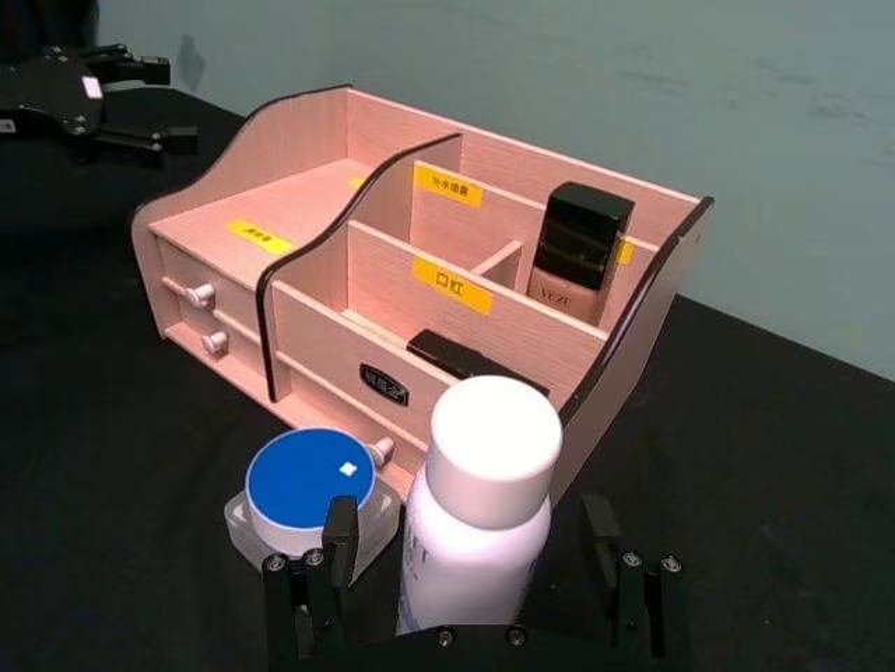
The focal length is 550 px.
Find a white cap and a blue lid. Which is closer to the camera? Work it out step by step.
White cap: pixel (495, 444), depth ≈ 13.8 cm
Blue lid: pixel (305, 468), depth ≈ 23.8 cm
Comparison: 13.8 < 23.8
Closer to the camera: white cap
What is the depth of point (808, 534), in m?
0.30
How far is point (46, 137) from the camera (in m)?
0.35
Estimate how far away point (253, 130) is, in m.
0.36
